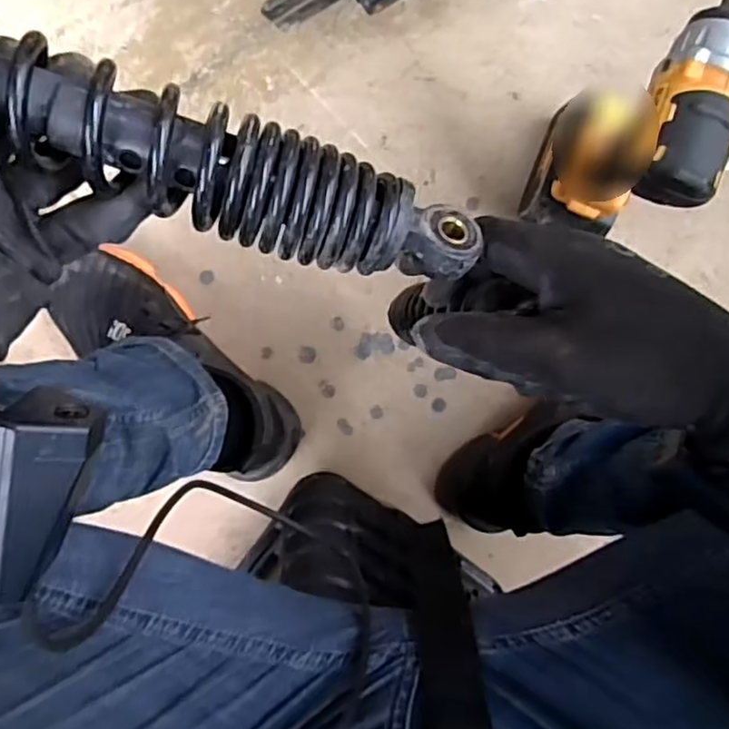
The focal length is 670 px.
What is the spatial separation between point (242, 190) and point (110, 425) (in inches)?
10.42

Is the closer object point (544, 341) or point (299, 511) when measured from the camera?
point (544, 341)

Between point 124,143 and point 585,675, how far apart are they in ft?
1.094

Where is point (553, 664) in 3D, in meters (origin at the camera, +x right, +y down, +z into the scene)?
(0.100, 0.157, 0.367)

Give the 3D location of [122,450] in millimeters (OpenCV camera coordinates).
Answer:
(-160, 56, 460)

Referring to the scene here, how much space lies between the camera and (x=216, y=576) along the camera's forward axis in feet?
1.314

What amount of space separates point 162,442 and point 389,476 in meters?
0.265

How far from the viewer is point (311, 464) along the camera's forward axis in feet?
2.224

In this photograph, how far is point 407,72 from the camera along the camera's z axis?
63.7cm

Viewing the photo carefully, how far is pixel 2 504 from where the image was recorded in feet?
0.758

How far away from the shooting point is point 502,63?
2.106 ft

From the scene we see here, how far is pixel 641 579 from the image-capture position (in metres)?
0.379

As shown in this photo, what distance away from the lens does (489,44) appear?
25.21 inches

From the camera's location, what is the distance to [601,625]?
0.374m

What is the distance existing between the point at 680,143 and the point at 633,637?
0.931 feet

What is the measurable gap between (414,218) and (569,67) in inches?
18.89

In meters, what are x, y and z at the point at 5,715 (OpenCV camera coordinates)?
(-0.147, 0.143, 0.298)

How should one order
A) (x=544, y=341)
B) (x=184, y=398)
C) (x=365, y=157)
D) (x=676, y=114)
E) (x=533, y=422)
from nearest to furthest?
(x=544, y=341) → (x=676, y=114) → (x=184, y=398) → (x=533, y=422) → (x=365, y=157)

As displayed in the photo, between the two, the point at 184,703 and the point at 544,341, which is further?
the point at 184,703

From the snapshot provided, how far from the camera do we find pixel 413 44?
2.079 feet

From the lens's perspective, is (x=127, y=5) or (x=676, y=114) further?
(x=127, y=5)

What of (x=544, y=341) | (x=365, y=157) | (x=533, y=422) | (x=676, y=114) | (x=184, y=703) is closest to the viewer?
(x=544, y=341)

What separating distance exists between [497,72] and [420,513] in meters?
0.444
